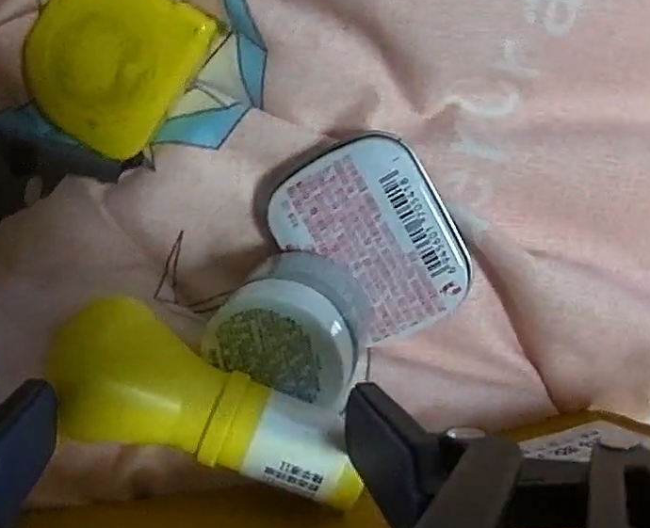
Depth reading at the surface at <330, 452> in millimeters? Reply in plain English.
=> The surface at <330, 452> appears at a camera distance of 164 mm.
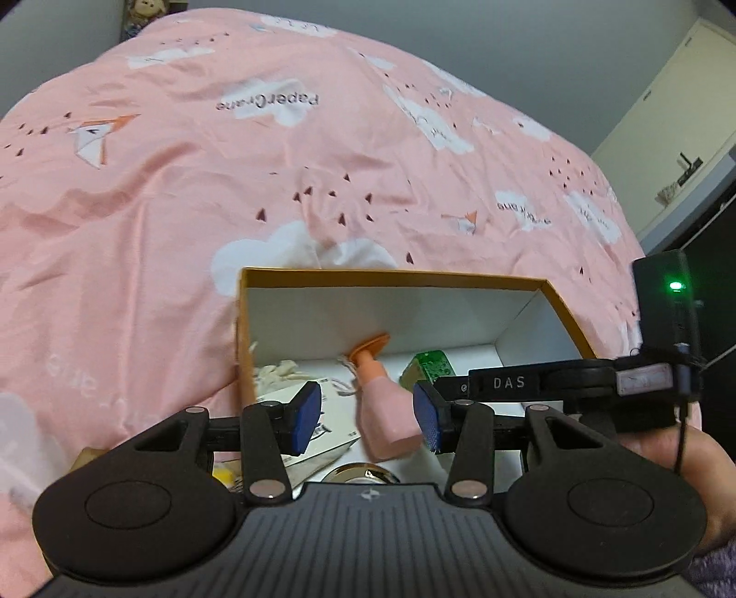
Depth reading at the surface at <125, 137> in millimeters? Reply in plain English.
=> The surface at <125, 137> appears at a camera distance of 320 mm.
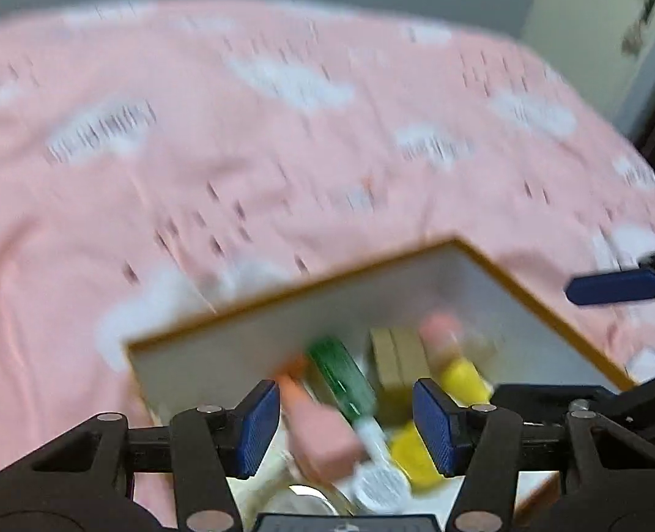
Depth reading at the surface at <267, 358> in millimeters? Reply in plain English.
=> The surface at <267, 358> appears at a camera distance of 357 mm.
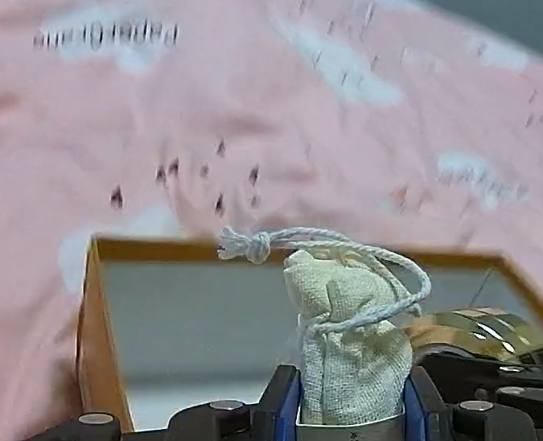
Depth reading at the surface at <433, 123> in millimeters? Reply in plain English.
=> The surface at <433, 123> appears at a camera distance of 871 mm.
